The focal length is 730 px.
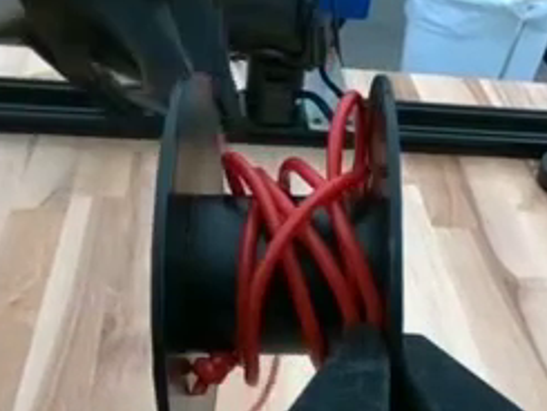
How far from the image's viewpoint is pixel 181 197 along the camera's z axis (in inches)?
4.93

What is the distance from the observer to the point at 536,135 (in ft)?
2.461

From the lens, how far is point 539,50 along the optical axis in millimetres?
1878

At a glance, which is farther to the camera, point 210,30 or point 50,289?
point 50,289

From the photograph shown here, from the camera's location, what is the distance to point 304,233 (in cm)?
12.2

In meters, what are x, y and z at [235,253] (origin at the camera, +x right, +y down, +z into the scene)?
(-0.006, 0.008, 0.125)

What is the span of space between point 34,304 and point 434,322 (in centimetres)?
28.9

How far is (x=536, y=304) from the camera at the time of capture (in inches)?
21.97

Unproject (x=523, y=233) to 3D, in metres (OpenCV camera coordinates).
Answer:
(0.225, 0.025, 0.635)

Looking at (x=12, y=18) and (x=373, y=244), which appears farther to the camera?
(x=12, y=18)

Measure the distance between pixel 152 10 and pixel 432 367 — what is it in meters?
0.168

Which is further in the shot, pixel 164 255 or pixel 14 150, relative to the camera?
pixel 14 150

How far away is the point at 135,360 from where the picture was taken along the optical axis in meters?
0.481

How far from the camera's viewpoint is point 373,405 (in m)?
0.077

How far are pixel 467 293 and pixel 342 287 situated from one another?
1.541 ft

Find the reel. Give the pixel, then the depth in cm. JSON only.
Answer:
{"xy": [277, 255], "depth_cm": 11.9}

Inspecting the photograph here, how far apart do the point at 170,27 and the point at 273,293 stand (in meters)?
0.125

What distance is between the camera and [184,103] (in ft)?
0.431
